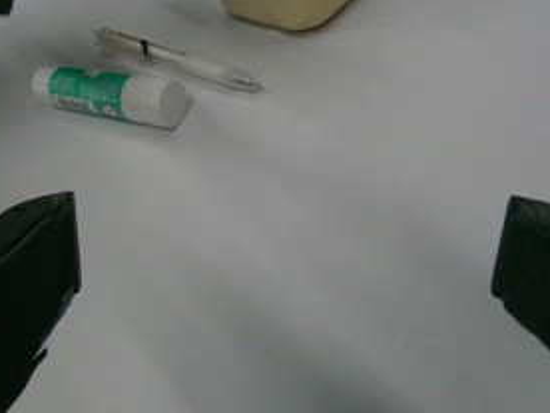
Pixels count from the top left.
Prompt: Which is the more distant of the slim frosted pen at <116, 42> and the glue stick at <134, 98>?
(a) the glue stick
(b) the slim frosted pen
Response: (b) the slim frosted pen

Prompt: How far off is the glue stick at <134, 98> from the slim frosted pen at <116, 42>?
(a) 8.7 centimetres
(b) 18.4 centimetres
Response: (a) 8.7 centimetres

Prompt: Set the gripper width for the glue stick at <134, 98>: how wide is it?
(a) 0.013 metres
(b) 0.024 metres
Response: (b) 0.024 metres

